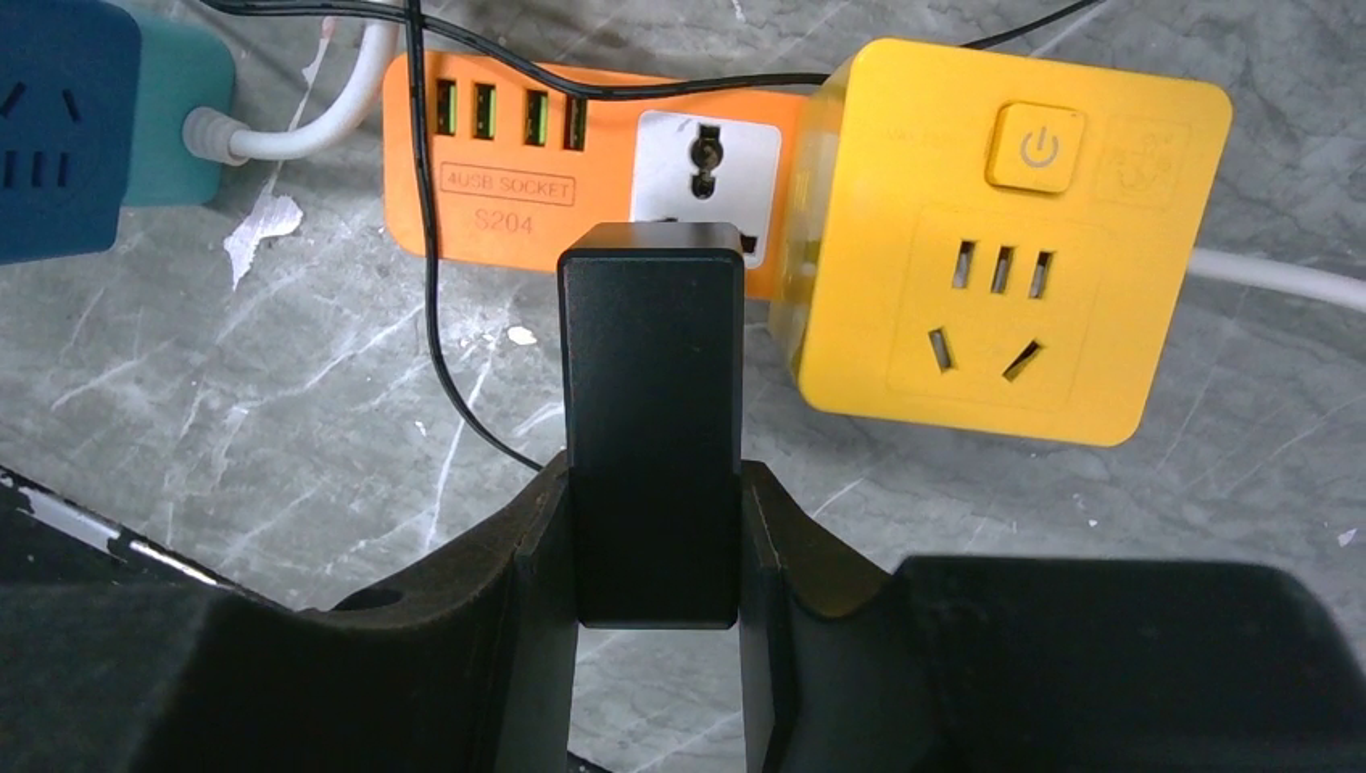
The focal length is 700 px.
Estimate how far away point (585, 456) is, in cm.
12.3
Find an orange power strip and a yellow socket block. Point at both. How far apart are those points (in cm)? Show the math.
Orange power strip: pixel (556, 165), depth ~ 16.7 cm
Yellow socket block: pixel (1002, 176), depth ~ 10.6 cm
Offset in the image plane ~ 8.3 cm
Depth offset = 16.7 - 10.6 = 6.1 cm
Total distance = sqrt(offset in the image plane**2 + depth offset**2) = sqrt(8.3**2 + 6.1**2) = 10.3 cm
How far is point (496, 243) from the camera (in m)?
0.17
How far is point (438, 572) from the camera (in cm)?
8.4
